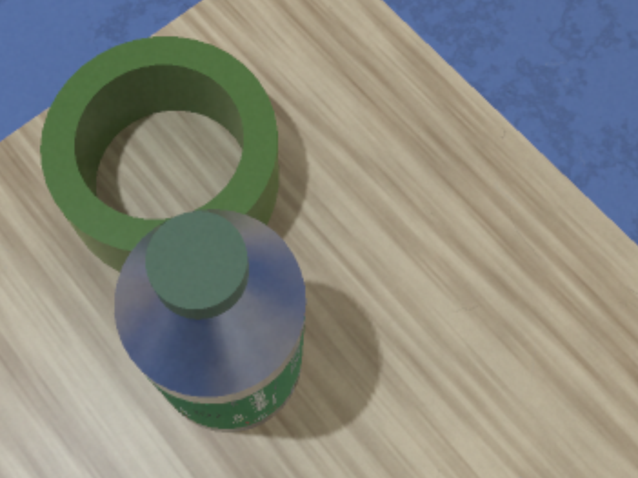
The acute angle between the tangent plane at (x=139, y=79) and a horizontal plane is 89 degrees.
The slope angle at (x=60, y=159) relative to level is 0 degrees.
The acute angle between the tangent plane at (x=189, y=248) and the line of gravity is 90 degrees.
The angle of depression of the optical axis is 72 degrees.
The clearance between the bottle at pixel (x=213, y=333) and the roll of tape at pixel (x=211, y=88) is 0.3 in.
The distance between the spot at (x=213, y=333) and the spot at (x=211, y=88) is 6.6 in.
